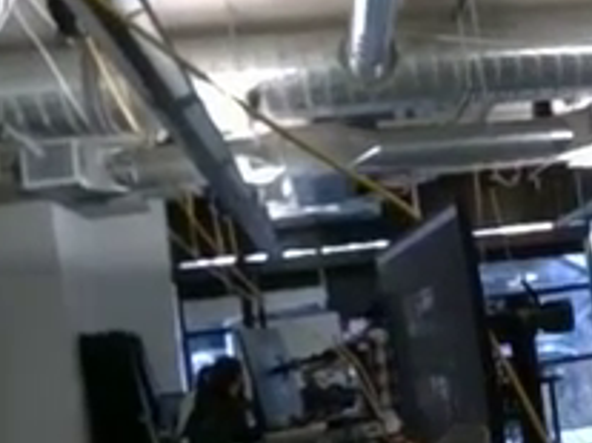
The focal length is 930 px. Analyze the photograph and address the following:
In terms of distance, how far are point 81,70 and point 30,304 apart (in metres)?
1.750

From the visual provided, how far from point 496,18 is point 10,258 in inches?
128.66

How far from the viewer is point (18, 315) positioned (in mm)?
6018

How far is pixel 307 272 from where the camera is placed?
19.485 feet

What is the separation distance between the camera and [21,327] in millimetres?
6003

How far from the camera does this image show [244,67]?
15.783 ft

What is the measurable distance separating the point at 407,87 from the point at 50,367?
276.7 centimetres

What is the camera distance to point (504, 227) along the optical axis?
5.665m

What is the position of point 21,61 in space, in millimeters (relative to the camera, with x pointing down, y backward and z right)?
(-755, -4935, -1272)

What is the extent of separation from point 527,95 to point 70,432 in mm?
3352

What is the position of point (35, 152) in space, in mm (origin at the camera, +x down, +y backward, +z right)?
(-369, -5734, -1417)

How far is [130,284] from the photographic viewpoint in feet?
19.841

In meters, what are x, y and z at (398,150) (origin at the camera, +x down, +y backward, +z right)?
(-0.425, -5.612, 0.629)

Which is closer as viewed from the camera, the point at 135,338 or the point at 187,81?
the point at 187,81

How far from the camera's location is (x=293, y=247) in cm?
595.8

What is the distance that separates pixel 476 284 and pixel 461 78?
12.873 feet

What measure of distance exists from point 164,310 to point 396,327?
4.567 metres

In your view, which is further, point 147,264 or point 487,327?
point 147,264

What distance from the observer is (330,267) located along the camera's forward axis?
5.907 meters

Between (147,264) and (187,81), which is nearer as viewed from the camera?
(187,81)

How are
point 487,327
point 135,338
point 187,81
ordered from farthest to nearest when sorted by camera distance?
point 135,338, point 187,81, point 487,327

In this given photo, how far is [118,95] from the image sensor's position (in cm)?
501.0

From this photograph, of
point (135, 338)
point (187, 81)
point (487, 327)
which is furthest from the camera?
point (135, 338)
